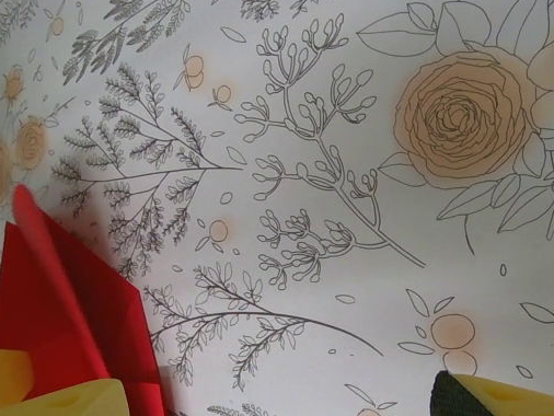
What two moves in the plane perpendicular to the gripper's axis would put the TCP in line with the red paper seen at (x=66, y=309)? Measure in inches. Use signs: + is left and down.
(3.8, 1.6)
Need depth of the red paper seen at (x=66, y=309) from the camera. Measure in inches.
7.6
